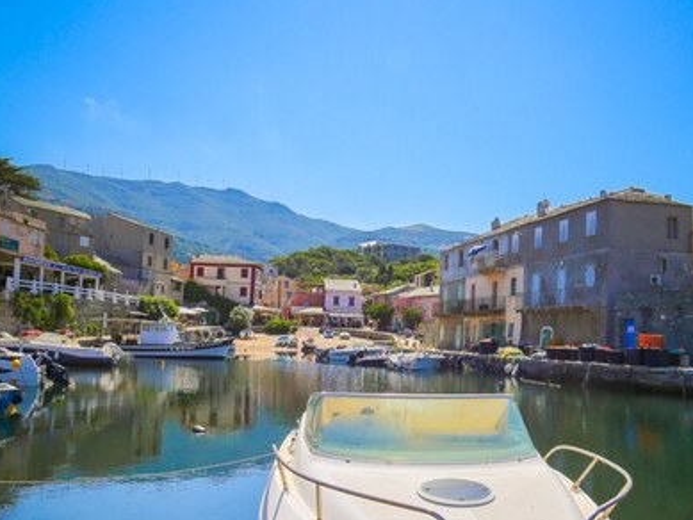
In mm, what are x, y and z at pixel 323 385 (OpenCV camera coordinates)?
(-1086, 6470, 33527)

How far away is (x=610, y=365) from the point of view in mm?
30659

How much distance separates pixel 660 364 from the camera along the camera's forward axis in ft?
99.9

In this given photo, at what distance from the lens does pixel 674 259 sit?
37526 mm

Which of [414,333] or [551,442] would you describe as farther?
[414,333]

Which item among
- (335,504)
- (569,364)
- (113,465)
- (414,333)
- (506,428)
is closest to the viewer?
(335,504)

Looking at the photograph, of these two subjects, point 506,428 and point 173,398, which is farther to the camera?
point 173,398

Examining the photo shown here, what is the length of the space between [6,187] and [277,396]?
41757mm

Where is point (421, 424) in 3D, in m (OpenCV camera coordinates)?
(0.78, 1.69, 6.62)

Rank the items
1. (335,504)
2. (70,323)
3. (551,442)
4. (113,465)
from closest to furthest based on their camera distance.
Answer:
(335,504)
(113,465)
(551,442)
(70,323)

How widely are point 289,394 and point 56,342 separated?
15523 millimetres

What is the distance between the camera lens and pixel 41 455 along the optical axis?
1533cm

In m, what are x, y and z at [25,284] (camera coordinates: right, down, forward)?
(-19.38, 1.57, 41.66)

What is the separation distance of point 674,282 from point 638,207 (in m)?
4.86

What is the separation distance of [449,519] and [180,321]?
57.7m

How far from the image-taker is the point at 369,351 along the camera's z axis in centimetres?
4962

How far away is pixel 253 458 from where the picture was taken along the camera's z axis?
49.8ft

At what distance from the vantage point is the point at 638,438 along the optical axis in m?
17.9

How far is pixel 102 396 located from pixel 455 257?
119ft

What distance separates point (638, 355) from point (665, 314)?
18.2ft

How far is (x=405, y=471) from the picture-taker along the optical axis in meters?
5.91

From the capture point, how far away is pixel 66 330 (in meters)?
44.1

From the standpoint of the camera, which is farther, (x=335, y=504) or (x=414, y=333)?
(x=414, y=333)
